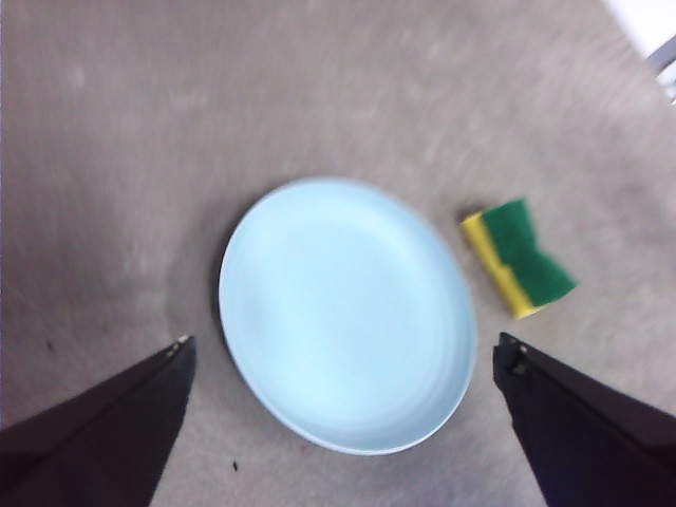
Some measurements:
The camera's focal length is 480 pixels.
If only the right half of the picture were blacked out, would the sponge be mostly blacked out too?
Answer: yes
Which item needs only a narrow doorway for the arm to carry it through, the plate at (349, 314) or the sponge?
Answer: the sponge
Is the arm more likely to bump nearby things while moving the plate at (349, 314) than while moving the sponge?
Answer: yes
